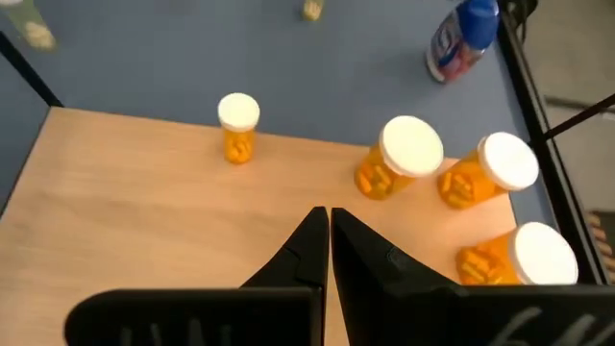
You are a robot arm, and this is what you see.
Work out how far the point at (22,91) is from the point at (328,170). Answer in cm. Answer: About 29.1 centimeters, straight-line.
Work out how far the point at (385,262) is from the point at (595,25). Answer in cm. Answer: About 328.8 centimeters, straight-line.
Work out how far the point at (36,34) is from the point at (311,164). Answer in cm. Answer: About 29.7 centimeters, straight-line.
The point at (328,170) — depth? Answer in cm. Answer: The point at (328,170) sits about 26.7 centimeters away.
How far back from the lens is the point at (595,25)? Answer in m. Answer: 2.310 meters, roughly.
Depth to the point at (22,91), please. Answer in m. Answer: 0.285 meters or so.
